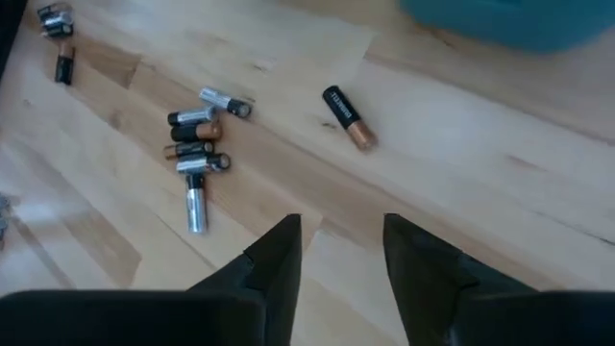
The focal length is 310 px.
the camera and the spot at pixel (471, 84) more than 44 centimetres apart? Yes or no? No.
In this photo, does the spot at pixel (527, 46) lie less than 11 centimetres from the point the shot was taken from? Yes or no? No.
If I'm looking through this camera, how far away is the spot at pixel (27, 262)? 39.0 centimetres.
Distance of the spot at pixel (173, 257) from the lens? 28.1 centimetres.
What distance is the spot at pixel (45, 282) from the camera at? 36.7 centimetres.
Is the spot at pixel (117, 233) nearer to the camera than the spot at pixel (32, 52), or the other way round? The spot at pixel (117, 233).
